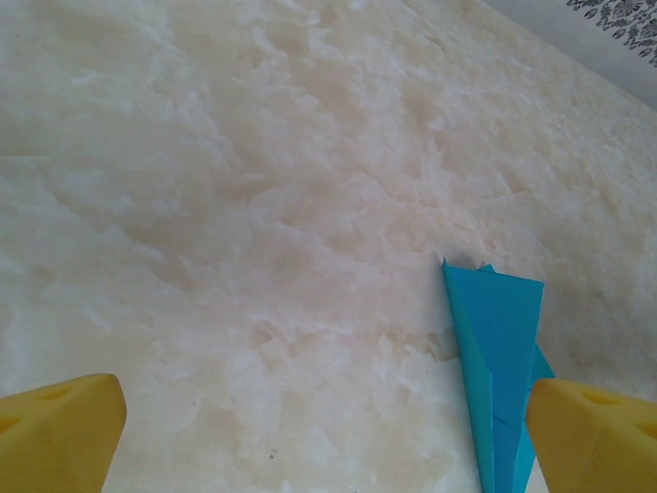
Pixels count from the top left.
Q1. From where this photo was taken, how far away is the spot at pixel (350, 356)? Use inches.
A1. 10.6 in.

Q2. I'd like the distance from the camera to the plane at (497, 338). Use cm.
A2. 28.4 cm.

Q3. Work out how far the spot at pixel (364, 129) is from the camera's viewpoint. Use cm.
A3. 33.7 cm.

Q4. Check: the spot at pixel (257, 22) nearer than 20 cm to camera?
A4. No.

